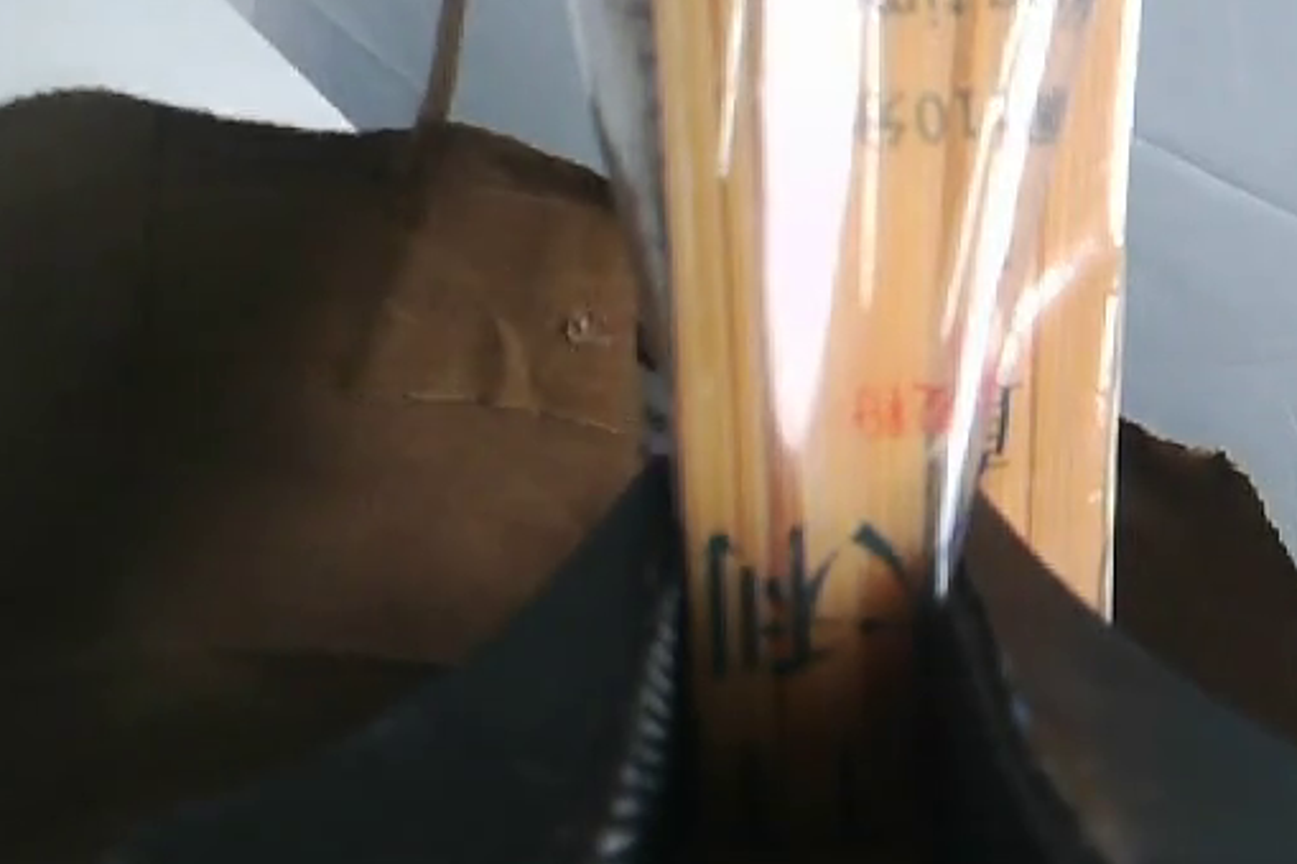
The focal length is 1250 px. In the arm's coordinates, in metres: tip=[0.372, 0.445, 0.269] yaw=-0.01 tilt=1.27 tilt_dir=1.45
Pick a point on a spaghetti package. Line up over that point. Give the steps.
Spaghetti package: at (880, 133)
Spot straight below the gripper: (803, 612)
Gap right in the image: about -0.012 m (measured in the arm's xy plane; from this camera angle, the point appears right of the landing spot)
Gap up in the image: about 0.009 m
Image right, in the arm's axes = (cos(yaw), sin(yaw)) = (cos(-0.01), sin(-0.01)) = (1.000, -0.010)
Image up, in the arm's axes = (-sin(yaw), cos(yaw)) = (0.010, 1.000)
Move = gap right * image right + gap up * image up = -0.012 * (1.000, -0.010) + 0.009 * (0.010, 1.000) = (-0.012, 0.009) m
Goal = tip + move = (0.372, 0.445) + (-0.012, 0.009) = (0.360, 0.454) m
Distance to move = sqrt((-0.012)^2 + 0.009^2) = 0.015 m
Lined up before the move (within 0.02 m)? 0.015 < 0.02, so yes
